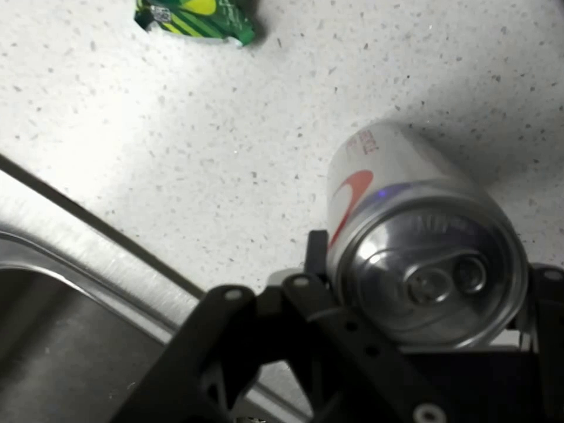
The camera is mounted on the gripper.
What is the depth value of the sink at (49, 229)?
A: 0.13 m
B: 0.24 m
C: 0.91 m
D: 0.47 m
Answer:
B: 0.24 m
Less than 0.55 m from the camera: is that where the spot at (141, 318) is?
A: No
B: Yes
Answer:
B: Yes
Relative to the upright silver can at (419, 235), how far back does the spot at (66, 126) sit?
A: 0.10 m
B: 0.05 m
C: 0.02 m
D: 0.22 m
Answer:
A: 0.10 m
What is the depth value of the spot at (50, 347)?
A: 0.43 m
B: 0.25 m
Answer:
A: 0.43 m
